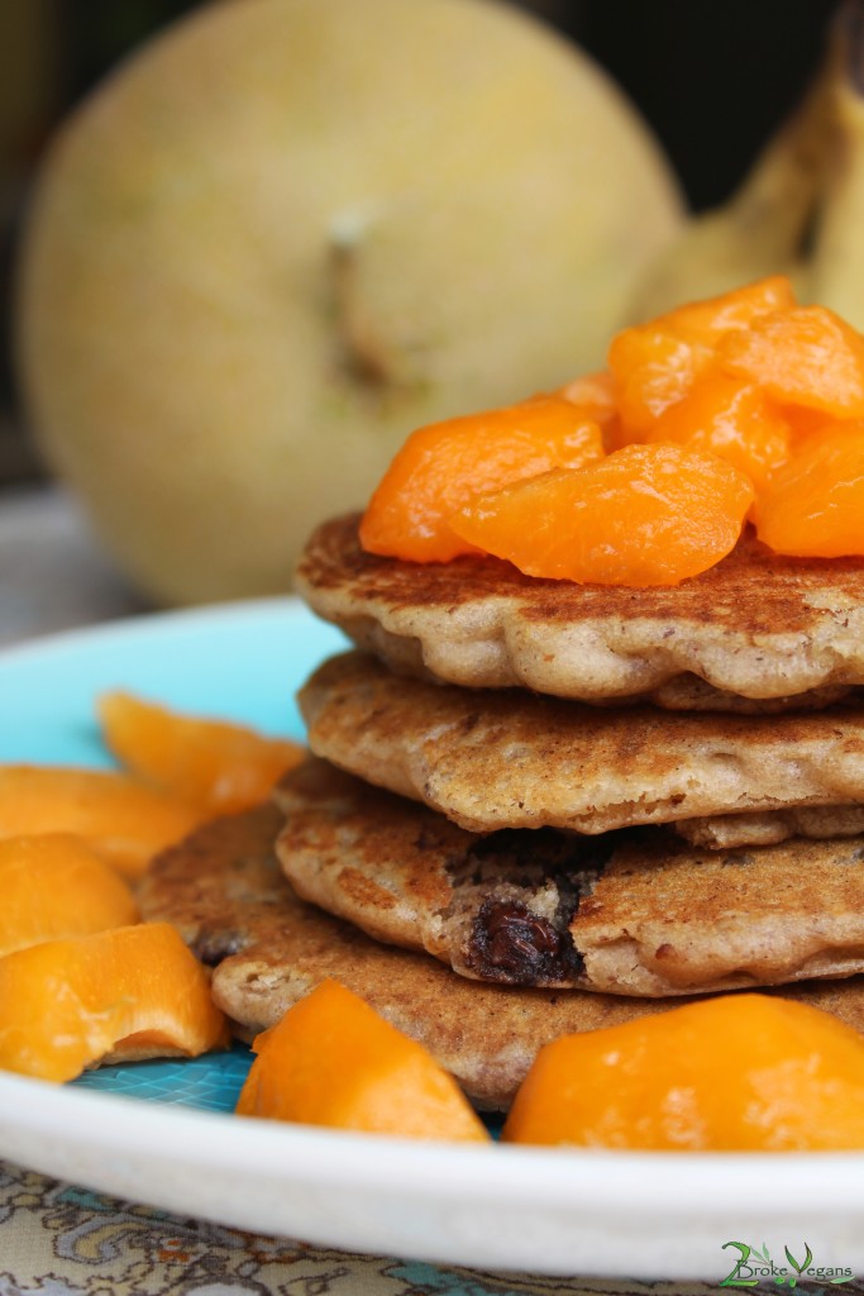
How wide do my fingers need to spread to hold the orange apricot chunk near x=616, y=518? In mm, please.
About 16 mm across.
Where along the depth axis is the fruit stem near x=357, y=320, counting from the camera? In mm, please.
It's about 464 mm away.
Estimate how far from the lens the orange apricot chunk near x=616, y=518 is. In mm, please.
Maybe 282 mm.
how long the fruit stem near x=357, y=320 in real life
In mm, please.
I make the fruit stem near x=357, y=320 about 30 mm.
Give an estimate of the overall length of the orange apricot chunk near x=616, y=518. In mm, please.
Estimated 35 mm.
